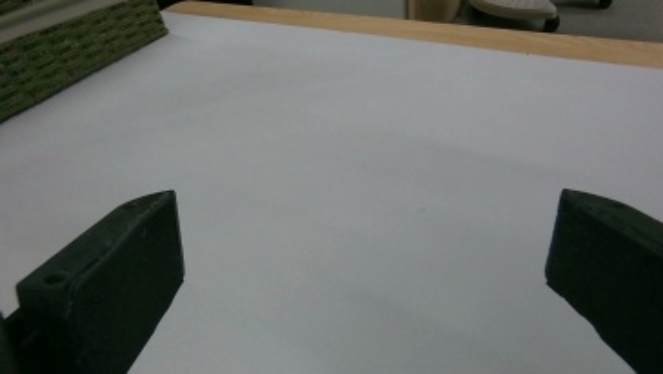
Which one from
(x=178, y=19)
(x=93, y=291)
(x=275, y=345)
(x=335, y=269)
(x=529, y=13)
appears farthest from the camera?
(x=529, y=13)

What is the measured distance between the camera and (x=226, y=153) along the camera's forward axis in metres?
0.313

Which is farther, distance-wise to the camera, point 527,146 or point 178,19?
point 178,19

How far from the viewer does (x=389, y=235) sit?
23.4 centimetres

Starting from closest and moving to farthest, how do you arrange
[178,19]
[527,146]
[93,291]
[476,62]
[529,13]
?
[93,291], [527,146], [476,62], [178,19], [529,13]

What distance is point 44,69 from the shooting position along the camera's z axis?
41.2 cm

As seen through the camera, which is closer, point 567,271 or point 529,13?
point 567,271

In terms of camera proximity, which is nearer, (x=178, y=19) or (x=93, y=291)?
(x=93, y=291)

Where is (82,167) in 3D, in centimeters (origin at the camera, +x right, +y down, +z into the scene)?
(-20.7, -1.6, 32.5)

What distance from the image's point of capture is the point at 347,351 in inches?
7.37

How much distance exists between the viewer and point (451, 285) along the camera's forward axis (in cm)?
20.4

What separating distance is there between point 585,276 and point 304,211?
7.66 inches

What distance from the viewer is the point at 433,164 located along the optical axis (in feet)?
0.891

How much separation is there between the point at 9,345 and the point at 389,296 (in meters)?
0.170

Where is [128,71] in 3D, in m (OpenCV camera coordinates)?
(-0.237, -0.135, 0.454)

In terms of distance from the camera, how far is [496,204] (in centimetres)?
23.9

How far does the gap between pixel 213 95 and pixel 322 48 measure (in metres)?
0.130

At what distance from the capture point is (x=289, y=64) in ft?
1.352

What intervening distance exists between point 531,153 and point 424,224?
0.316ft

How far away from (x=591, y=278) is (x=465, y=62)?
0.330 meters

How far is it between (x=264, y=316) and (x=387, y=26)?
16.14 inches

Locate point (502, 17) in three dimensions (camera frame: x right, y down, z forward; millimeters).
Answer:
(771, -767, 1763)

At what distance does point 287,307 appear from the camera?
8.20 inches
